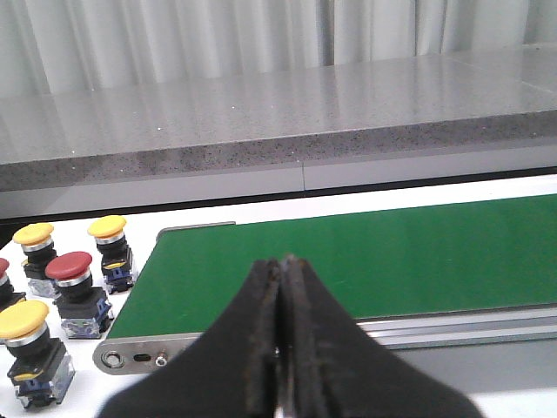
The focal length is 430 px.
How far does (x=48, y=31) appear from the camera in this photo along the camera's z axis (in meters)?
1.005

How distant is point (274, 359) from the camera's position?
7.9 cm

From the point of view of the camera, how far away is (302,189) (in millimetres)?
627

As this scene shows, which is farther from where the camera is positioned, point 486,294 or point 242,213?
point 242,213

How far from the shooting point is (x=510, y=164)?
0.612 meters

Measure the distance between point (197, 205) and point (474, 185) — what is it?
1.307 ft

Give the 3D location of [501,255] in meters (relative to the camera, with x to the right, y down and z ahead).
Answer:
(0.169, 0.050, 0.327)

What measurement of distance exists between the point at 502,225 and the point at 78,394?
371 mm

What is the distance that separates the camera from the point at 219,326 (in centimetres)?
7.8

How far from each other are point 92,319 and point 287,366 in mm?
343

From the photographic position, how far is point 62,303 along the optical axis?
1.246 ft

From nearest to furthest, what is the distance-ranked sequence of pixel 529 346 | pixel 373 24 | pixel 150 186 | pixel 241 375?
pixel 241 375 → pixel 529 346 → pixel 150 186 → pixel 373 24

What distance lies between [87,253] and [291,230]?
186 mm

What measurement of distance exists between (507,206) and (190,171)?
40.2 cm

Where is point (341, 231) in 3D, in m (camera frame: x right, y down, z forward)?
(0.057, 0.038, 0.388)

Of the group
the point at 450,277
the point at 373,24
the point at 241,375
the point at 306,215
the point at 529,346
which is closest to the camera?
the point at 241,375

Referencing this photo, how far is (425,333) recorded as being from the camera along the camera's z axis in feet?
0.914

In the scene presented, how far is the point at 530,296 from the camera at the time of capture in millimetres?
280

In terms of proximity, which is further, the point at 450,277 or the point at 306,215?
the point at 306,215

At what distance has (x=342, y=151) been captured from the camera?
0.592 m

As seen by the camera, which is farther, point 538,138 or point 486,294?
point 538,138

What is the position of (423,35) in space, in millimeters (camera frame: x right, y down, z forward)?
(344, -369, 1027)

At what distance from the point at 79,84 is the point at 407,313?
40.33 inches
